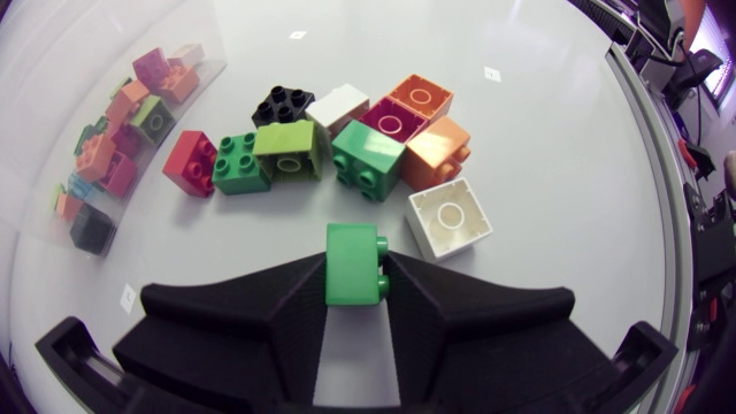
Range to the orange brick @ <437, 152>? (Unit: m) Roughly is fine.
0.12
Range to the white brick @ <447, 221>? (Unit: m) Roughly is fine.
0.12
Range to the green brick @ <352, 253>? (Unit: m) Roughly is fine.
0.10
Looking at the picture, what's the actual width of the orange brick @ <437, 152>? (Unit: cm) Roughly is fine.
3
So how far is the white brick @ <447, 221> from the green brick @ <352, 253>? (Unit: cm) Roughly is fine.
5
